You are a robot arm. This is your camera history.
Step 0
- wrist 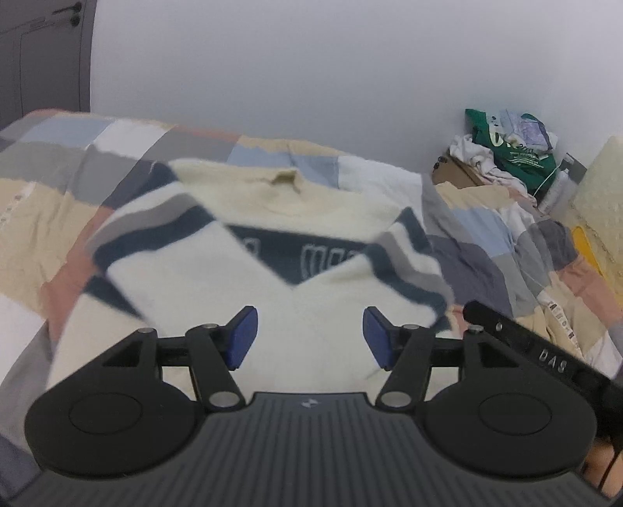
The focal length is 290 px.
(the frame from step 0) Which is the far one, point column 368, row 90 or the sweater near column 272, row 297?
point column 368, row 90
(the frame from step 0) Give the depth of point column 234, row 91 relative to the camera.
100.1 cm
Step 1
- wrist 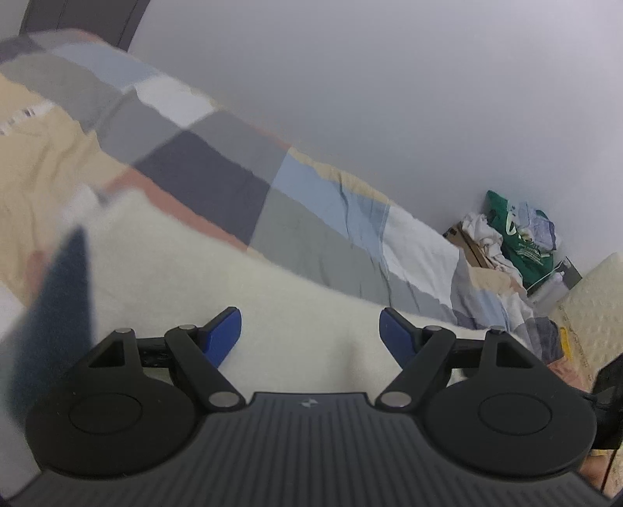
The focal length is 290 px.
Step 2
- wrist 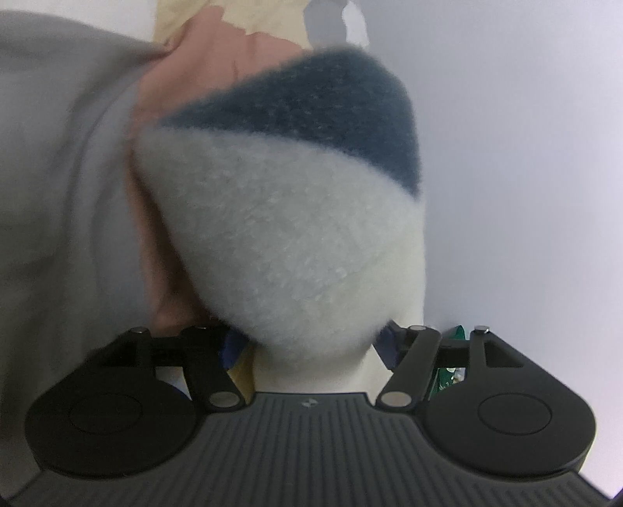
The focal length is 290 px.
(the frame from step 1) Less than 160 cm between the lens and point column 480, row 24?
yes
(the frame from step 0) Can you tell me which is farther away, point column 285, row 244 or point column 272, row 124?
point column 272, row 124
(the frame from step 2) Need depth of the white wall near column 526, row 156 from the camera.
82.6 cm
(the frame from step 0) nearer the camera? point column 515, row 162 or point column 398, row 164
point column 515, row 162
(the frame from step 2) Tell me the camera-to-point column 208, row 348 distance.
8.7 cm
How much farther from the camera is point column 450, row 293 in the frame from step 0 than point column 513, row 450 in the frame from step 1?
37.1 cm
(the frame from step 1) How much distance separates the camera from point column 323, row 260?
41.8 cm
